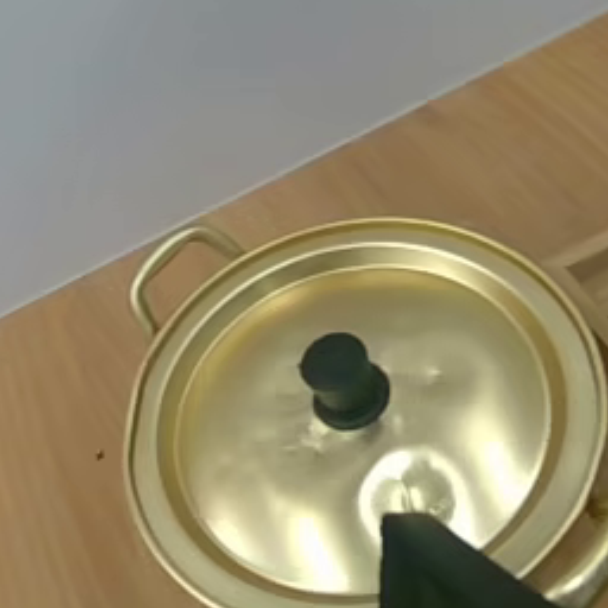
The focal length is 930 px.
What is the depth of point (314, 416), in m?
0.32
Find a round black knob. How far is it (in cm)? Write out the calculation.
Pixel: (350, 388)
Opposite edges: (316, 343), (369, 422)
Apparent size = √((369 − 316)² + (422 − 343)²) = 95 px
Real size ≈ 3.3 cm
Distance from the camera = focal length × real size / apparent size = 930 × 3.3 / 95 = 32.3 cm
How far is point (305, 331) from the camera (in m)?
0.35
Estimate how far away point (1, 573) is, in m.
0.42
